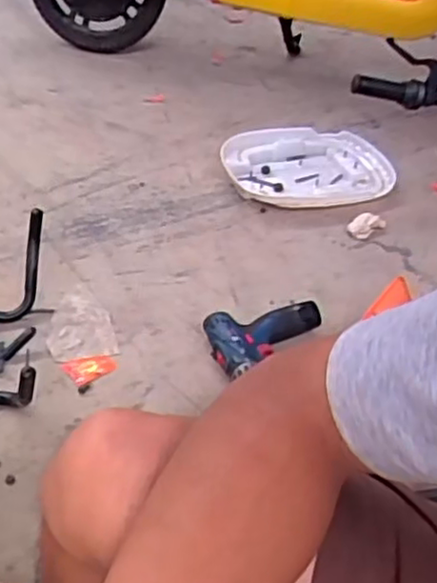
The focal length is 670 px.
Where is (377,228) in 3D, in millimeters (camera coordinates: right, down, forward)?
(304, -120, 1299)

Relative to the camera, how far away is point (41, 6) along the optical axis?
5.792 feet

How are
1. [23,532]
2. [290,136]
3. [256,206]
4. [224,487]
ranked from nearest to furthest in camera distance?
1. [224,487]
2. [23,532]
3. [256,206]
4. [290,136]

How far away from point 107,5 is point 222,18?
0.440 meters

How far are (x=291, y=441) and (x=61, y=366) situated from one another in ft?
2.306

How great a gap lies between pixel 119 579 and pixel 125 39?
1716 millimetres

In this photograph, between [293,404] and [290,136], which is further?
[290,136]

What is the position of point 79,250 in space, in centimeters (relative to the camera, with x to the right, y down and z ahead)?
(-24.1, -7.1, 117.0)

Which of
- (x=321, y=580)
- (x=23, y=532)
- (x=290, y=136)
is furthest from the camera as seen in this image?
(x=290, y=136)

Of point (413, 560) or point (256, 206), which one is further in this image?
point (256, 206)

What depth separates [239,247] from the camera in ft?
3.981

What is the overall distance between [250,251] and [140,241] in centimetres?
19.9

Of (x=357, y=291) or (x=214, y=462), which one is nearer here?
(x=214, y=462)

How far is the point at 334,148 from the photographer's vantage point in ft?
4.834

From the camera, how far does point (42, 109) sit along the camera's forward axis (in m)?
1.526

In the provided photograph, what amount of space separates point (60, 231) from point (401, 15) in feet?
3.059

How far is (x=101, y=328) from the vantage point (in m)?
1.030

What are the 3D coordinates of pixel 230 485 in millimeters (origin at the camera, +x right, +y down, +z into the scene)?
(5, 85, 289)

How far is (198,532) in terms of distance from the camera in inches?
10.94

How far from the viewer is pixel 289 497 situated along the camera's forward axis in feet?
0.967

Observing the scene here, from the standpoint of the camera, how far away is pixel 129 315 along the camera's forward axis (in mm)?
1056

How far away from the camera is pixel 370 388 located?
29.8 cm

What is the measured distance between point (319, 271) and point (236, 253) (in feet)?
0.488
